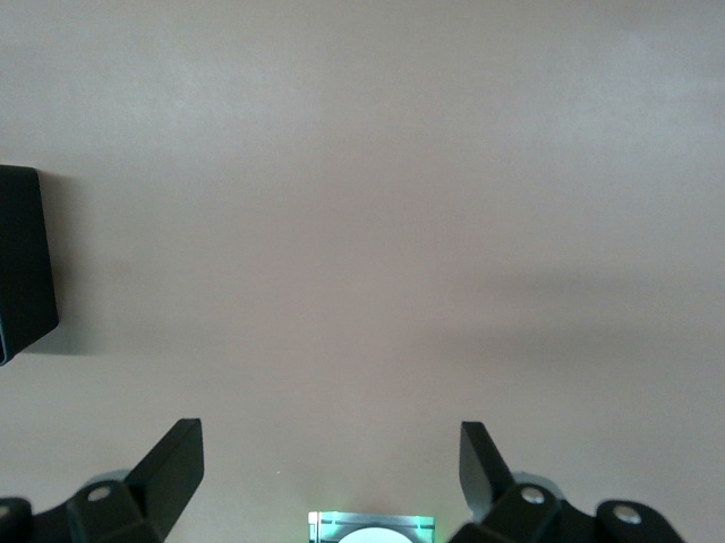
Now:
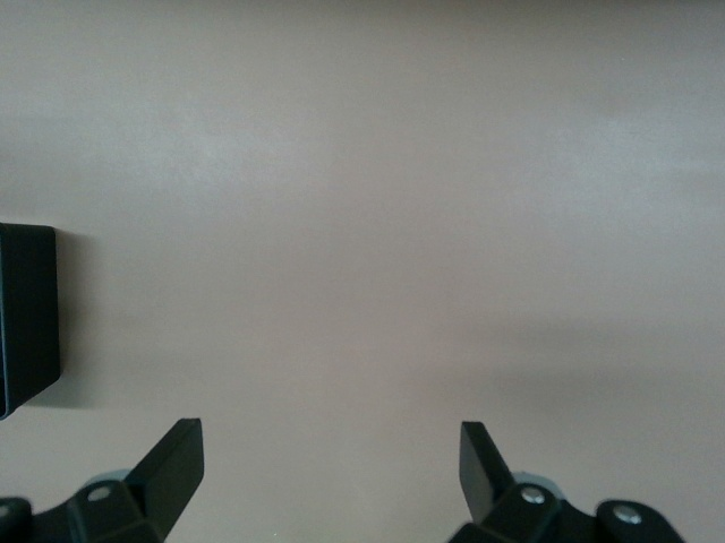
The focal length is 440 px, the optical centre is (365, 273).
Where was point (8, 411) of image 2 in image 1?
[7, 357]
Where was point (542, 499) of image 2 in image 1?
on the gripper
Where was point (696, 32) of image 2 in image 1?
out of view
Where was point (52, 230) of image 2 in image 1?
[34, 171]
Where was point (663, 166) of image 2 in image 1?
[686, 86]
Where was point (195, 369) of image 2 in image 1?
[190, 313]
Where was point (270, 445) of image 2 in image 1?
[269, 387]
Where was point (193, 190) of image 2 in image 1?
[175, 124]
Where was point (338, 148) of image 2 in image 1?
[329, 74]
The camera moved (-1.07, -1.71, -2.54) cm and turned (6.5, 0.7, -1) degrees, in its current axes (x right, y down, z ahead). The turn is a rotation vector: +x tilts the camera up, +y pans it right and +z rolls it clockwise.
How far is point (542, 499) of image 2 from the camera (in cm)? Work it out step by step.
Same point in image 1: it moves with the camera, so can't triangulate
Estimated depth: about 10.3 cm
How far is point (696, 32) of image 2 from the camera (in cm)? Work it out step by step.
Same point in image 1: out of view, so can't triangulate
Estimated depth: about 54.7 cm
